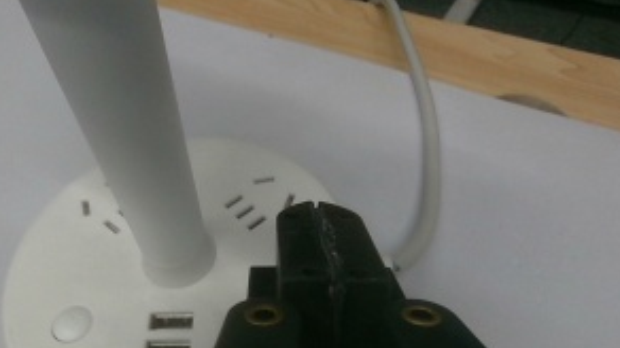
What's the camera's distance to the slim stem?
3.8 inches.

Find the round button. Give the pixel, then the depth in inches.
73,323, 5.5 inches

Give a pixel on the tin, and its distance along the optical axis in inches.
Not visible.

